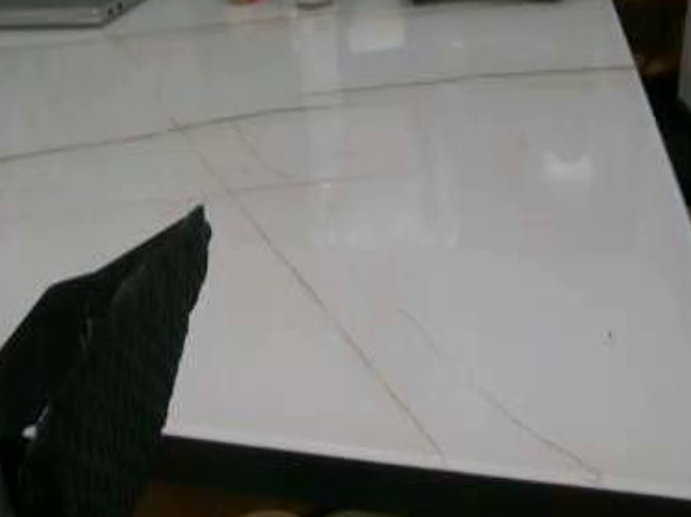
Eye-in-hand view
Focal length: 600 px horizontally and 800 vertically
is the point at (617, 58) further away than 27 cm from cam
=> Yes
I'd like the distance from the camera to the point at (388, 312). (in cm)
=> 35.6 cm from the camera.
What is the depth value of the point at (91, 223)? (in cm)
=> Approximately 47.2 cm.
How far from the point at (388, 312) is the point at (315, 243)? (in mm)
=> My estimate is 81 mm.
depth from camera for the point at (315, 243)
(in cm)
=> About 41.6 cm.
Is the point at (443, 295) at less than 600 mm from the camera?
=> Yes
